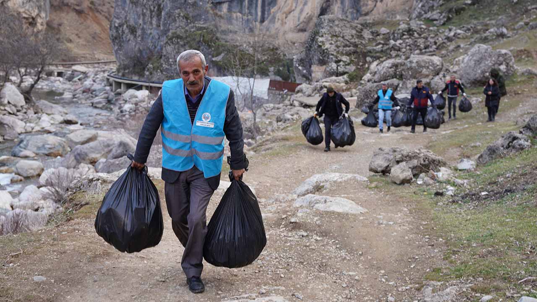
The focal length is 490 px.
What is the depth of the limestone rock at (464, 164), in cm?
848.4
